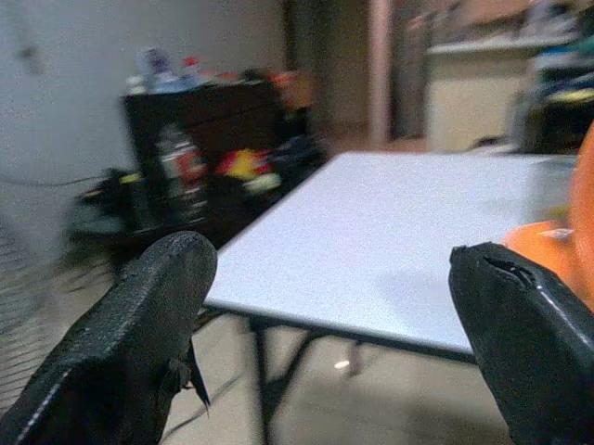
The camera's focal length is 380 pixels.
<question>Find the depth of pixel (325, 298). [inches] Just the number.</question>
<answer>16.0</answer>
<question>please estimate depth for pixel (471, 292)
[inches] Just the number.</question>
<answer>3.5</answer>
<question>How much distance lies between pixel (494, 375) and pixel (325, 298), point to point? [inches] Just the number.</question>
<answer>13.0</answer>
